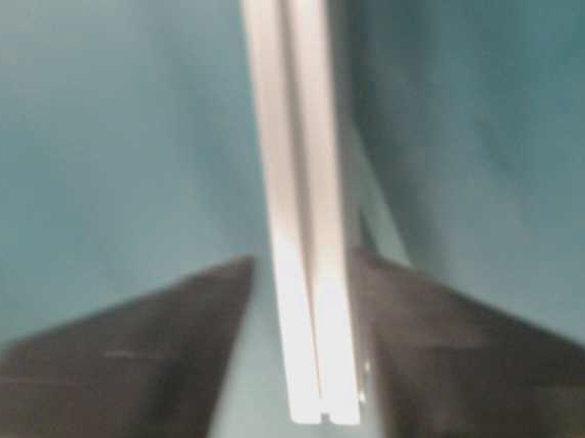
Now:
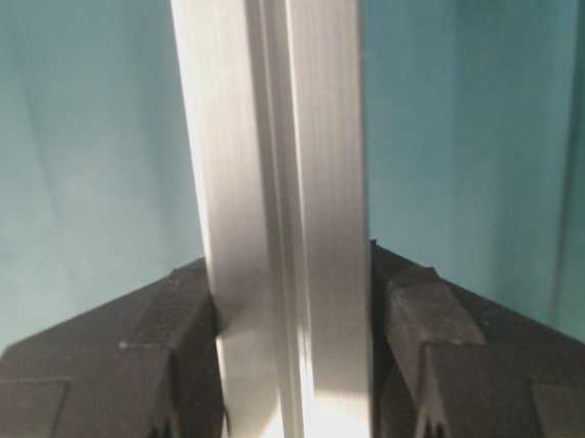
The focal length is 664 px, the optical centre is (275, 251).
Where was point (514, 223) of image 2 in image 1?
out of view
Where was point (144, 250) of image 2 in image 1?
out of view
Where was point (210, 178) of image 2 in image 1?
moved
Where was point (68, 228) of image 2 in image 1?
out of view
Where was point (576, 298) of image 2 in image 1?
out of view
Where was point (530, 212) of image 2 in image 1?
out of view
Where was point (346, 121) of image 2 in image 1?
moved
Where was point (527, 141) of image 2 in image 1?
out of view
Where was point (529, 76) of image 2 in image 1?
out of view
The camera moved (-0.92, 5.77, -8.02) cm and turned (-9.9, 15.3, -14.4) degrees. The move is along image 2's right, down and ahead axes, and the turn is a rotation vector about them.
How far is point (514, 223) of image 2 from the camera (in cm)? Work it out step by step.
In image 1: out of view, so can't triangulate
Estimated depth: about 36.0 cm
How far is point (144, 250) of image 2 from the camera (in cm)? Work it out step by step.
In image 1: out of view, so can't triangulate
Estimated depth: about 39.8 cm
